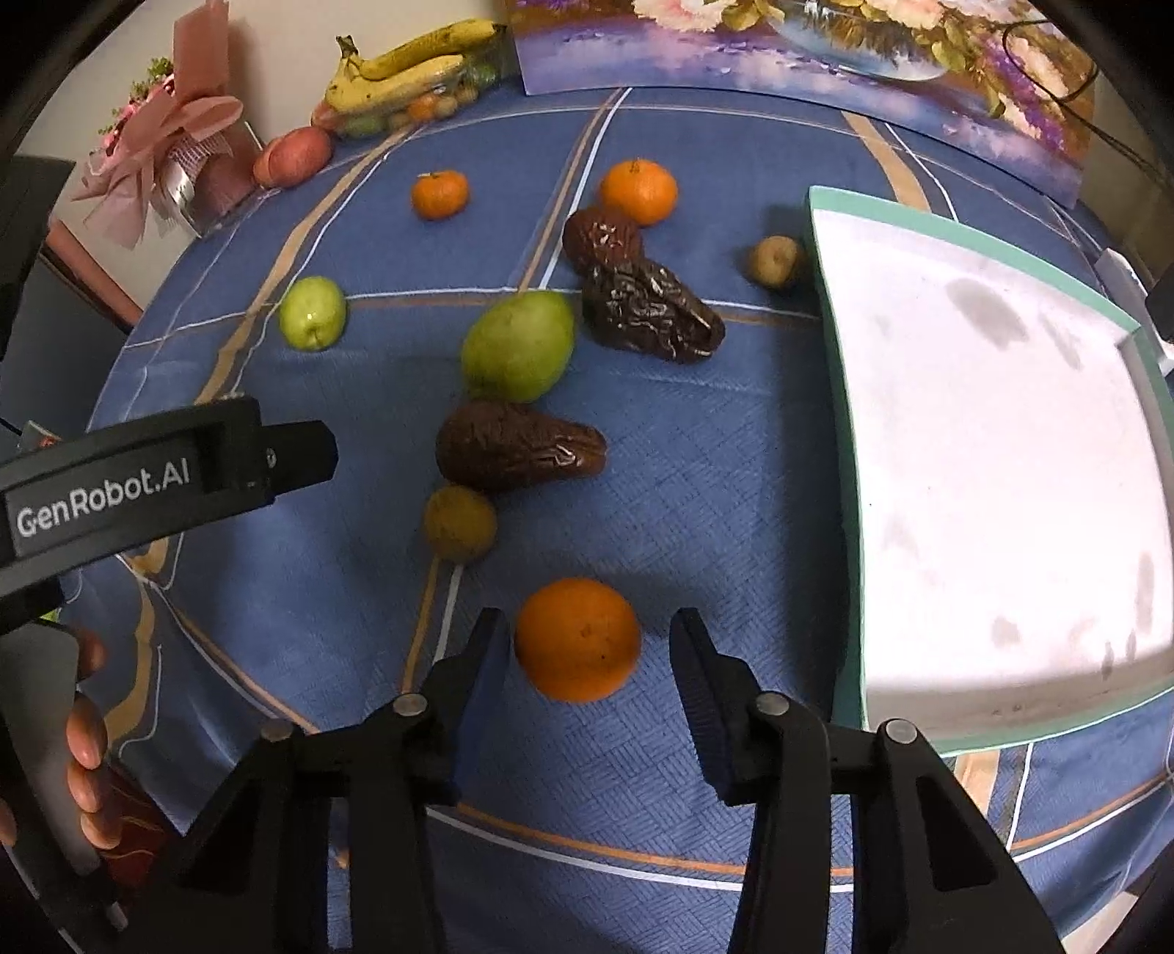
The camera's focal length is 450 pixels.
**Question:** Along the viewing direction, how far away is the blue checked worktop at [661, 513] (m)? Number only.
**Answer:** 0.149

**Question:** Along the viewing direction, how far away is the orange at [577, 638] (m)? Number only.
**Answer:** 0.114

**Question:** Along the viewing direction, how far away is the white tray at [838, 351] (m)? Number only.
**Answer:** 0.127

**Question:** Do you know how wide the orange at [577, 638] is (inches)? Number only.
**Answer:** 1.4

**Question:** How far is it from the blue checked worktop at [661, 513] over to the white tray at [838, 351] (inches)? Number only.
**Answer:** 3.3

